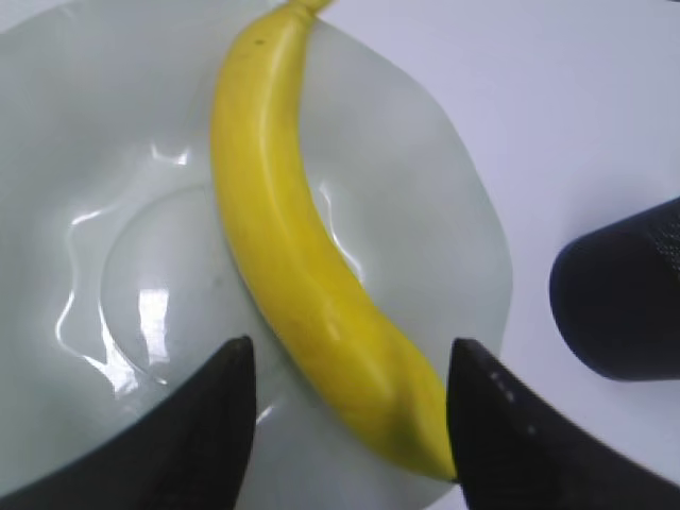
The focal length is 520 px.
[INFO] closest to fingertips between the yellow banana at pixel (288, 245) and the pale-green wavy plate at pixel (106, 158): yellow banana
